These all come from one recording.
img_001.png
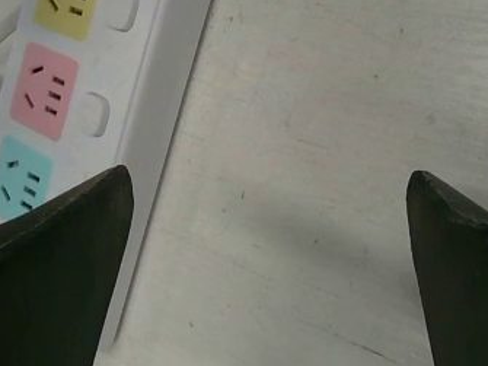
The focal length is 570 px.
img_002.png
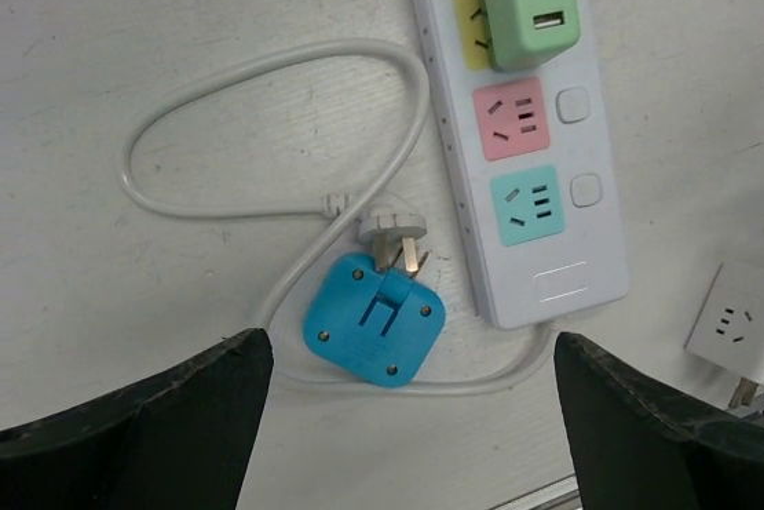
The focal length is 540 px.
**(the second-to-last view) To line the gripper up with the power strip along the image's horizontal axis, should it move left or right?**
left

